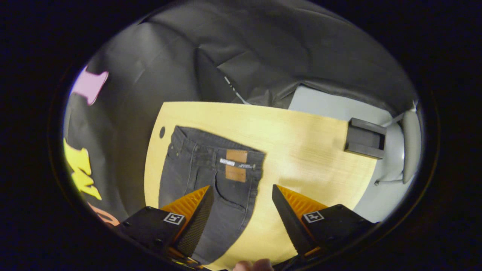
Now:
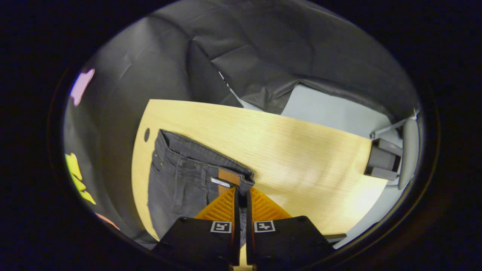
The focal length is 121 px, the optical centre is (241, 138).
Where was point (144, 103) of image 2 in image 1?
[158, 106]
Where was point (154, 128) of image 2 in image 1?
[170, 126]
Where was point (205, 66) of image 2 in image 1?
[211, 72]
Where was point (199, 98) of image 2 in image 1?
[207, 101]
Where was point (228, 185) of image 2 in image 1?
[233, 164]
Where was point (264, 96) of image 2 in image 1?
[268, 99]
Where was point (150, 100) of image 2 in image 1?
[164, 102]
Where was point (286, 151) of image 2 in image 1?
[280, 133]
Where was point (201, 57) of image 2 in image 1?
[207, 63]
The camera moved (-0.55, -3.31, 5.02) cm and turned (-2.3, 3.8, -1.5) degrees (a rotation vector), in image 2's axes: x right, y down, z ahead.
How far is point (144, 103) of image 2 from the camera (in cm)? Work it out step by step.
Same point in image 1: (158, 106)
Lens distortion: too large to triangulate
Depth ≈ 39.9 cm
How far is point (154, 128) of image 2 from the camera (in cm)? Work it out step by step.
Same point in image 1: (170, 126)
Lens distortion: too large to triangulate
Depth ≈ 31.5 cm
